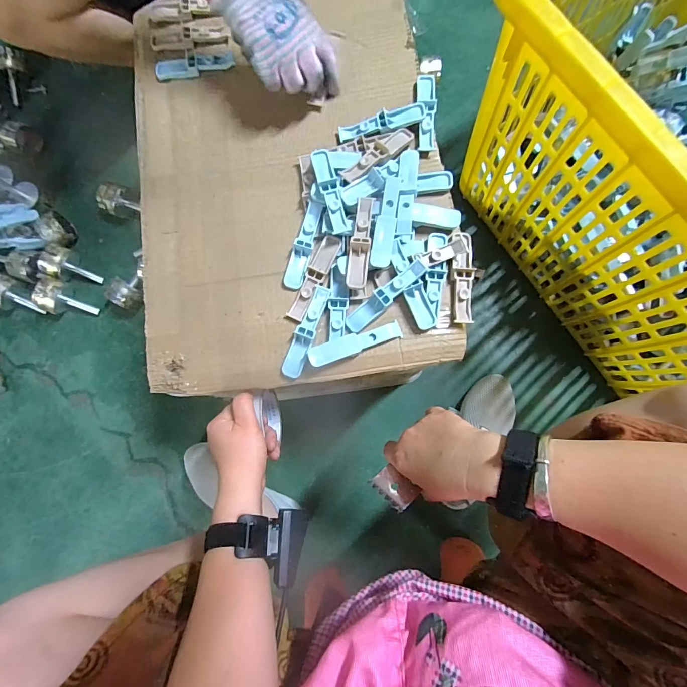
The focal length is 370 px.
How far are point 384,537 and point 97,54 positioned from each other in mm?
900

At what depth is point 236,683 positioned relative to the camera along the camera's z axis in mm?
276

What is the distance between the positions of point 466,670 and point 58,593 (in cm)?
34.2

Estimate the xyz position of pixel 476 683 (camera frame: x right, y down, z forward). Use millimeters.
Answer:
(91, 233, 255)

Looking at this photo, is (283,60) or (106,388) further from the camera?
(106,388)

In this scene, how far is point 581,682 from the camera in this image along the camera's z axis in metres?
0.270

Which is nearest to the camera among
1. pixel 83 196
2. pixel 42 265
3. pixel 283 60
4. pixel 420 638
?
pixel 420 638

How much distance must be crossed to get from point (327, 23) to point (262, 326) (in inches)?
15.36

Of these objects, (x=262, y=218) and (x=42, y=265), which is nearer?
(x=262, y=218)

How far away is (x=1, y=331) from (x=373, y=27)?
868mm

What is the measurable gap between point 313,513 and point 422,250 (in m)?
0.502

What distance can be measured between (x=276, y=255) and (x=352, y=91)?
22.9 cm

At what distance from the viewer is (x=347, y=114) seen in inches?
17.83

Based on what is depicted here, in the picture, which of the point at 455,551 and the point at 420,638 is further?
the point at 455,551

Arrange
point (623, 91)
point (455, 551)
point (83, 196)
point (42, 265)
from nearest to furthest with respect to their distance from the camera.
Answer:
point (623, 91) → point (455, 551) → point (42, 265) → point (83, 196)

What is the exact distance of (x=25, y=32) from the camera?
0.497 m

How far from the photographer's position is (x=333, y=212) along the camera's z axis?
39.6 centimetres

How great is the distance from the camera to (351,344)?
0.379 m

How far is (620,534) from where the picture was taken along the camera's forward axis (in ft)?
0.768

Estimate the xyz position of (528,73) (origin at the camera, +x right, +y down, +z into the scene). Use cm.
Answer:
(22.0, -32.0, 44.2)

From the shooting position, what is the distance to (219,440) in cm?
38.6

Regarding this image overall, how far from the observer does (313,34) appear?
1.266ft

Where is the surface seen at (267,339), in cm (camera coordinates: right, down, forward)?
(-8.2, -0.5, 40.1)
